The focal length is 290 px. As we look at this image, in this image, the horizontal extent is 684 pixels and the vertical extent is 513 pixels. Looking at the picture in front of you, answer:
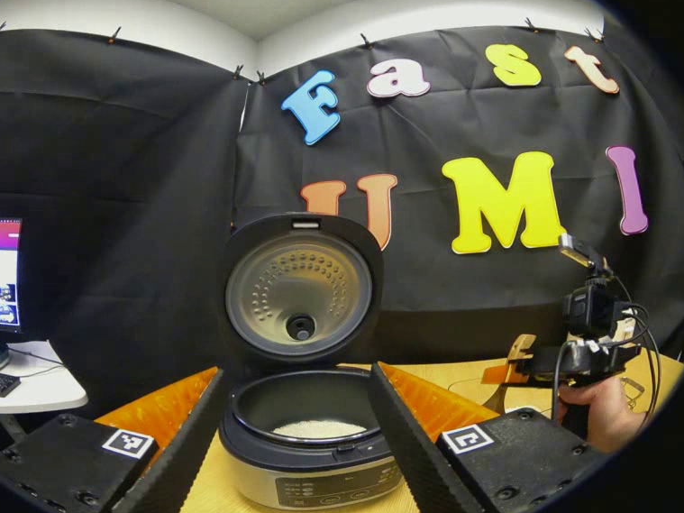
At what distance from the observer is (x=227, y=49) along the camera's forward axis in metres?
1.298

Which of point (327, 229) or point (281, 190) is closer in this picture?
point (327, 229)

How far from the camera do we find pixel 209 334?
33.34 inches

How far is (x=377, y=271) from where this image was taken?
14.50 inches

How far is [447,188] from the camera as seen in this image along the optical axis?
719 millimetres

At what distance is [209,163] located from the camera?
2.929ft

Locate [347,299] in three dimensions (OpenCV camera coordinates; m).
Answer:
(0.008, 0.066, 0.382)

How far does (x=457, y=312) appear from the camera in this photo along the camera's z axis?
69.4 centimetres

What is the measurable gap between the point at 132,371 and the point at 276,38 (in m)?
2.312

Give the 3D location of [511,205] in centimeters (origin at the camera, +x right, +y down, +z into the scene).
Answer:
(44.0, -14.2, 63.5)

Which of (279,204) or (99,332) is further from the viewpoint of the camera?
(279,204)

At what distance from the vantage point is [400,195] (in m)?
0.786

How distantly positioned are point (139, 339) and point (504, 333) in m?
1.043

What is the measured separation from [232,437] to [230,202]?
91.8cm

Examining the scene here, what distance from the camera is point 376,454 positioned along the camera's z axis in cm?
17.8

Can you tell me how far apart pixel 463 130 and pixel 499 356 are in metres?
0.709

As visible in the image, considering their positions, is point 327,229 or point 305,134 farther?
point 305,134
